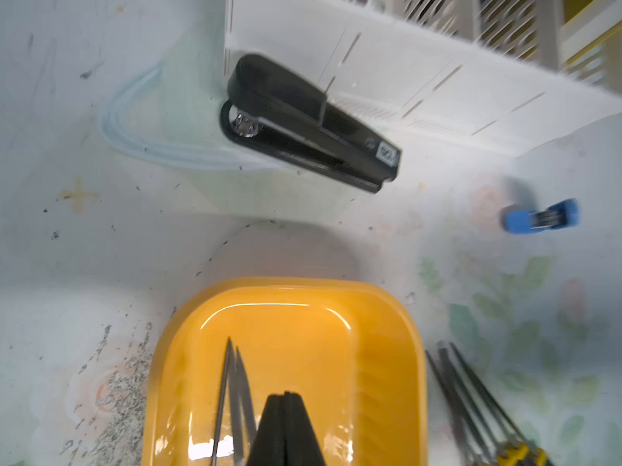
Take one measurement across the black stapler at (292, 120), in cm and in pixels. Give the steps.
Real size ~ 14.6 cm
Edge pixels: (227, 88), (397, 173)
Size in the image = sqrt((397 - 227)**2 + (173 - 88)**2) = 190 px
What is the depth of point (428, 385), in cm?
24.7
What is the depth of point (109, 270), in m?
0.190
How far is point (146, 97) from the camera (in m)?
0.207
